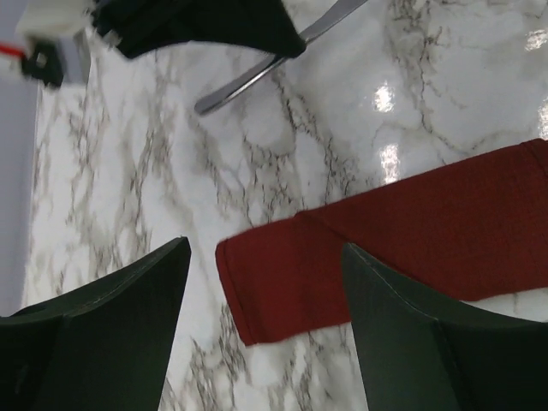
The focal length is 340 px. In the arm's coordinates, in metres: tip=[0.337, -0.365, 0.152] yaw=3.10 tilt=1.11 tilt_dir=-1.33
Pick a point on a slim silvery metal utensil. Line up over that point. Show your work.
Slim silvery metal utensil: pixel (210, 103)
Spot straight below the gripper: (350, 257)
Error right in the image ≈ -0.135 m
Error up in the image ≈ 0.157 m
Image right, in the arm's axes = (cos(yaw), sin(yaw)) = (cos(3.10), sin(3.10)) = (-0.999, 0.042)
Image up, in the arm's axes = (-sin(yaw), cos(yaw)) = (-0.042, -0.999)
Move = error right · image right + error up · image up = -0.135 · (-0.999, 0.042) + 0.157 · (-0.042, -0.999) = (0.128, -0.163) m
New position = tip + move = (0.337, -0.365) + (0.128, -0.163) = (0.465, -0.528) m
Distance to move = √(0.128² + (-0.163)²) = 0.207 m
Lined up before the move (within 0.02 m)? 0.207 ≥ 0.02, so no
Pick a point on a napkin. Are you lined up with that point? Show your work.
Napkin: pixel (461, 227)
Spot straight below the gripper: (350, 257)
Error right in the image ≈ 0.078 m
Error up in the image ≈ 0.017 m
Image right, in the arm's axes = (cos(yaw), sin(yaw)) = (cos(3.10), sin(3.10)) = (-0.999, 0.042)
Image up, in the arm's axes = (-sin(yaw), cos(yaw)) = (-0.042, -0.999)
Move = error right · image right + error up · image up = 0.078 · (-0.999, 0.042) + 0.017 · (-0.042, -0.999) = (-0.079, -0.014) m
New position = tip + move = (0.337, -0.365) + (-0.079, -0.014) = (0.258, -0.379) m
Distance to move = √((-0.079)² + (-0.014)²) = 0.080 m
Lined up (within 0.02 m)? 0.080 ≥ 0.02, so no
